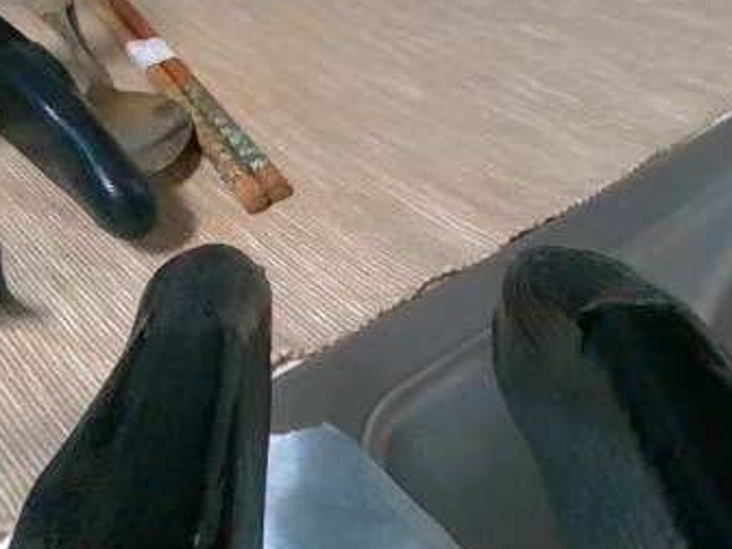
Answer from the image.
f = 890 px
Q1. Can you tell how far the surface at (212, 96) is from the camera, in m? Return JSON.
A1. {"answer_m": 0.268}

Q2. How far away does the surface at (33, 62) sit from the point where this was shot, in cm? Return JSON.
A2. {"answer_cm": 20.7}

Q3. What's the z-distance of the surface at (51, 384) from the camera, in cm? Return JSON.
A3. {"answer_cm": 17.0}

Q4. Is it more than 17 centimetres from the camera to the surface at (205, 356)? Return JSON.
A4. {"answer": false}

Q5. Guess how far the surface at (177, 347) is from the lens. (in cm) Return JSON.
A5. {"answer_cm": 7.7}

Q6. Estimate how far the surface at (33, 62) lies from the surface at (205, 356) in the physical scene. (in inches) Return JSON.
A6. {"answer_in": 6.2}

